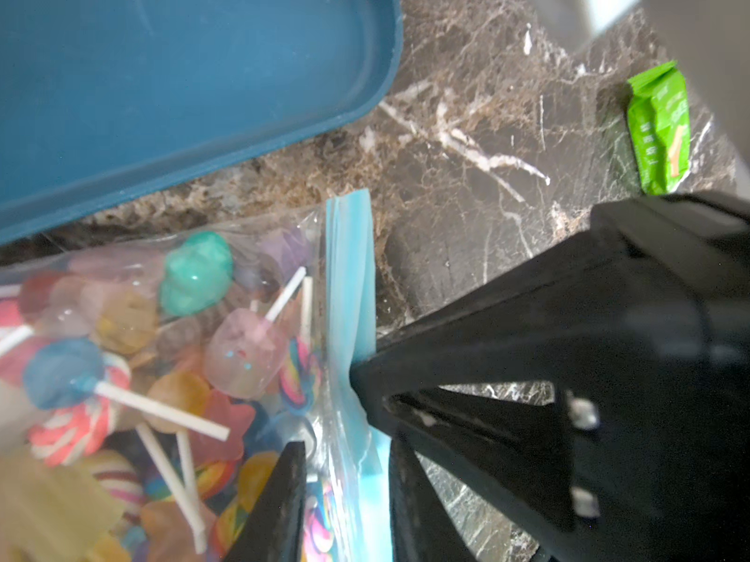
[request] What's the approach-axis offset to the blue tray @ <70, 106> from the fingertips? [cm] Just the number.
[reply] 3.0
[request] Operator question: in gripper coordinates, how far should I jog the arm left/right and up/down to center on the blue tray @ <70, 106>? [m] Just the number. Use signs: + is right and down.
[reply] (-0.072, -0.089)
